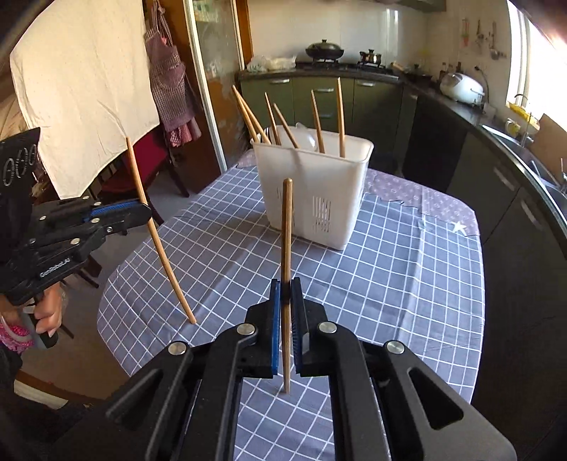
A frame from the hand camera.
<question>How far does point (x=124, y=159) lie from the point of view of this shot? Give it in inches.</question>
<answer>The depth is 36.7 inches.</answer>
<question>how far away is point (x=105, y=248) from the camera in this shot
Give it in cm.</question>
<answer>137.1 centimeters or so.</answer>
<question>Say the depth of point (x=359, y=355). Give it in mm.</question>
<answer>About 63 millimeters.</answer>
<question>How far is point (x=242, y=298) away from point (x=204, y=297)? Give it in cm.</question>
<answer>Roughly 5.7 centimeters.</answer>
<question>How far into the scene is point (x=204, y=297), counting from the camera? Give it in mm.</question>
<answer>Looks like 291 millimeters.</answer>
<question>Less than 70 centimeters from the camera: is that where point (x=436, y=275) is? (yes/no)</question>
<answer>Yes.</answer>
